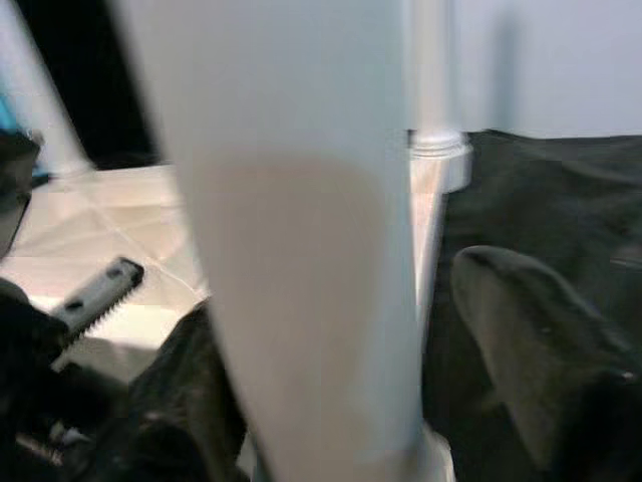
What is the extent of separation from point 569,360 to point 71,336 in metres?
0.134

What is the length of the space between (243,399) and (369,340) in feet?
0.073

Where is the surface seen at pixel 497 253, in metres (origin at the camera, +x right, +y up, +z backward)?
(0.037, -0.004, -0.085)

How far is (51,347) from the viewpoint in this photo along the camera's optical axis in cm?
11.8

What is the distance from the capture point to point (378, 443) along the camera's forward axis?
7.2 cm

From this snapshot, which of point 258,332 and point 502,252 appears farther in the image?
point 502,252

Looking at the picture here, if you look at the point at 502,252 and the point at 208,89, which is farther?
the point at 502,252

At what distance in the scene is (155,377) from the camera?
0.197ft

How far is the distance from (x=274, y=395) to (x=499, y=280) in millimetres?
46

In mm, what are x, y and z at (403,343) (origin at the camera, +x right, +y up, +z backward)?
(14, -19, -70)

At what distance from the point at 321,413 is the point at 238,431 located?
1.4cm

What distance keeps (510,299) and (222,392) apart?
0.051m

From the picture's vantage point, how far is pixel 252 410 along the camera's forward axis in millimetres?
65

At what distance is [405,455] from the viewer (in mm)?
75

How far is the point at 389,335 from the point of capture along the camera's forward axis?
2.64 inches

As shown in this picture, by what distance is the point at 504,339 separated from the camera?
0.231 feet

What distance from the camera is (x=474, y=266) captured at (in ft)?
0.270

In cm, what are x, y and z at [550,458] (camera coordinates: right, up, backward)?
(3.6, -3.5, -6.3)

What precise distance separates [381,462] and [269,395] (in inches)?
1.01

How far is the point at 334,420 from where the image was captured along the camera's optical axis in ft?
0.222
